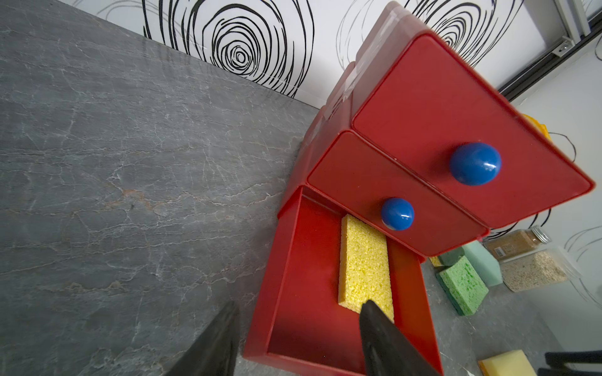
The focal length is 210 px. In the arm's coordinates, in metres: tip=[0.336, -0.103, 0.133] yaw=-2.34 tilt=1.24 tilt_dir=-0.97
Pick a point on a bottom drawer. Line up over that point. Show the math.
Bottom drawer: at (304, 338)
Going straight down, the gripper lands at: (222, 344)
Offset right in the image ≈ 0.081 m
Offset up in the image ≈ 0.009 m
Image right, in the arm's axes = (cos(yaw), sin(yaw)) = (cos(-2.34), sin(-2.34)) = (-0.696, -0.718)
Image up, in the arm's axes = (-sin(yaw), cos(yaw)) = (0.718, -0.696)
Move = offset right * image right + offset up * image up = 0.081 * (-0.696, -0.718) + 0.009 * (0.718, -0.696) = (-0.050, -0.064) m
Target = tip + move = (0.336, -0.103) + (-0.050, -0.064) = (0.286, -0.167) m
Distance to move = sqrt((-0.050)^2 + (-0.064)^2) = 0.081 m
Lined up already (within 0.02 m)? 0.081 >= 0.02, so no
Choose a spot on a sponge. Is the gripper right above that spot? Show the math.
Sponge: at (364, 282)
Going straight down, the gripper lands at: (222, 344)
Offset right in the image ≈ 0.158 m
Offset up in the image ≈ 0.068 m
Image right, in the arm's axes = (cos(yaw), sin(yaw)) = (cos(-2.34), sin(-2.34)) = (-0.696, -0.718)
Image up, in the arm's axes = (-sin(yaw), cos(yaw)) = (0.718, -0.696)
Move = offset right * image right + offset up * image up = 0.158 * (-0.696, -0.718) + 0.068 * (0.718, -0.696) = (-0.061, -0.161) m
Target = tip + move = (0.336, -0.103) + (-0.061, -0.161) = (0.275, -0.264) m
Distance to move = sqrt((-0.061)^2 + (-0.161)^2) = 0.172 m
Lined up (within 0.02 m)? 0.172 >= 0.02, so no
